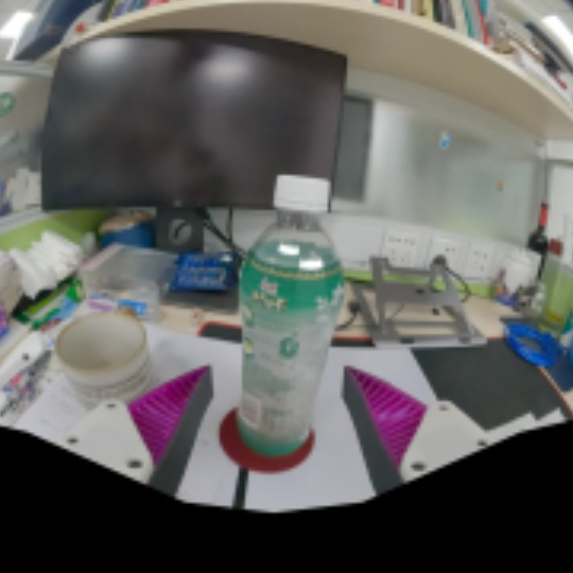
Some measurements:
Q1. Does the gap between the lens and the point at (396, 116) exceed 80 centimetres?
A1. nope

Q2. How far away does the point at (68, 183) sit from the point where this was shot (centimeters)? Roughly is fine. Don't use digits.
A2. thirty-five centimetres

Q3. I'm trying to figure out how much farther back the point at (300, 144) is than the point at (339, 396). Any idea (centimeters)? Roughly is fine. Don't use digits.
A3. fifteen centimetres

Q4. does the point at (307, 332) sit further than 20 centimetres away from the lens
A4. nope

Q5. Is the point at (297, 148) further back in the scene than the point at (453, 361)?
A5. yep

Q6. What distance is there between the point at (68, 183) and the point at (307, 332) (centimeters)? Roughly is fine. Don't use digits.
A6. forty-eight centimetres

